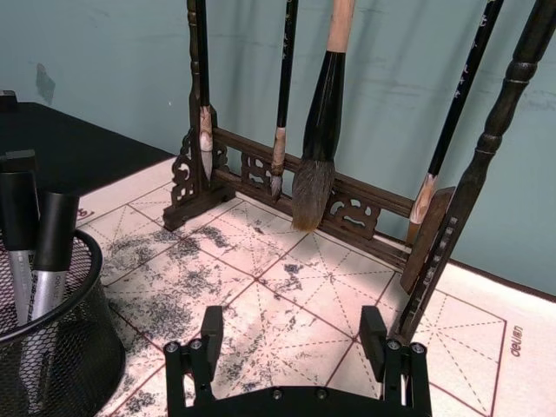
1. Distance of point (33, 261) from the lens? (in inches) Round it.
7
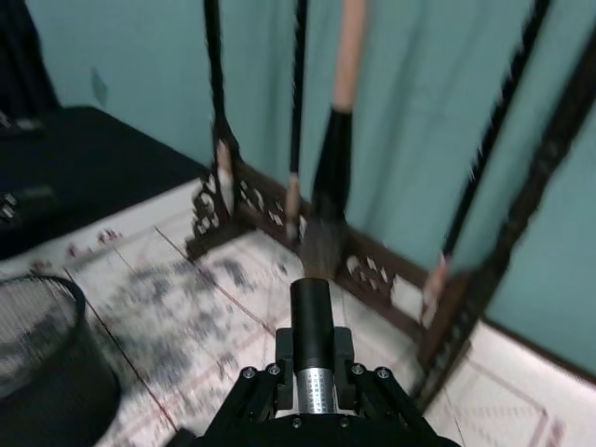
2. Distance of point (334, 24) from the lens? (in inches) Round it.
13
